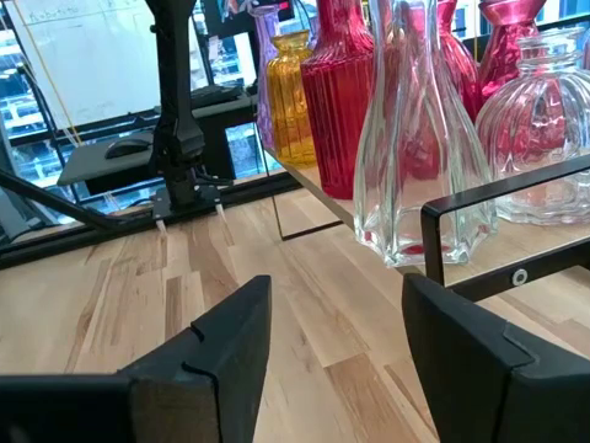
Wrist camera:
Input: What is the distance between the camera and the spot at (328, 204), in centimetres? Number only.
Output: 28.2
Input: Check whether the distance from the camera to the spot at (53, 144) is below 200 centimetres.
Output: No.
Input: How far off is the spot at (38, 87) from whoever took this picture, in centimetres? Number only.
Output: 302.8
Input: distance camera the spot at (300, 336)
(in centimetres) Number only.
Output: 37.4
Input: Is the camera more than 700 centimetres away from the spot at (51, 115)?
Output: No.
